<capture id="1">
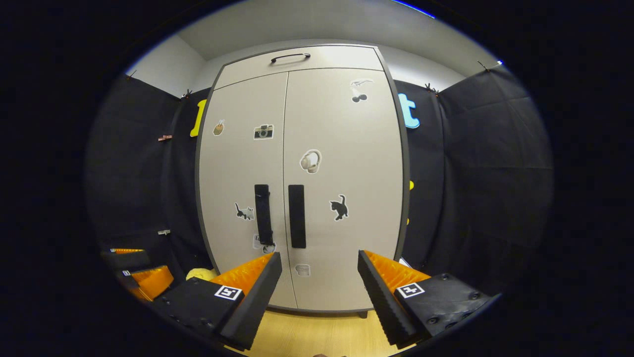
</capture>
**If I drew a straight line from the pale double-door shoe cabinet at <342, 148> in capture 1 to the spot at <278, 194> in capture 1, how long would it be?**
They're about 17.0 cm apart.

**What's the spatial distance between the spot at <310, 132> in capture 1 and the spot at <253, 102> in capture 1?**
My estimate is 17.9 cm.

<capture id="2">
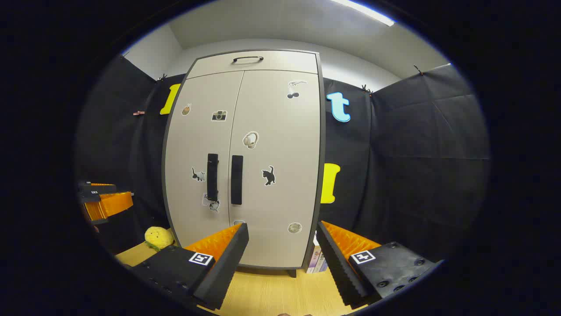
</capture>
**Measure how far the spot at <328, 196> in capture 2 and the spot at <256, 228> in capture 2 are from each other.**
It comes to 58.4 cm.

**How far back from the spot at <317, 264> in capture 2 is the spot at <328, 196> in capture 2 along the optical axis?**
43.2 cm.

